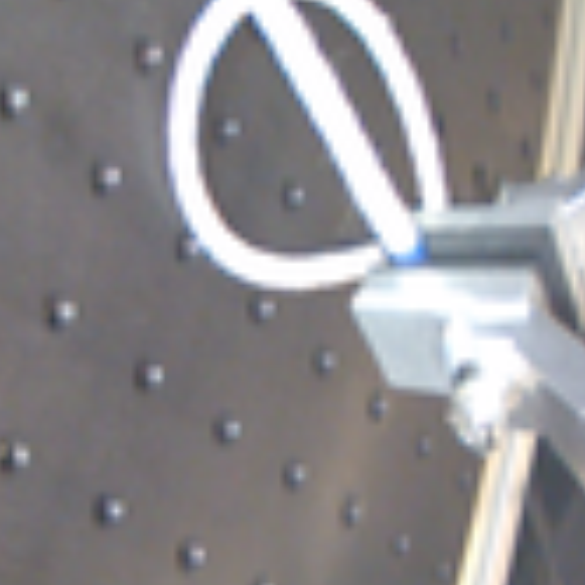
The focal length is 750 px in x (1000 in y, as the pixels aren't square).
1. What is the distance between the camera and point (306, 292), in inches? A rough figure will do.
I'd estimate 8 in.
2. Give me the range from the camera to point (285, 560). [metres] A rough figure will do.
Maybe 0.20 m.
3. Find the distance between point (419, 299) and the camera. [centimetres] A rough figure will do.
It's 12 cm away.
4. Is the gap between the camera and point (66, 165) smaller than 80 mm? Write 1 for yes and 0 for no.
0
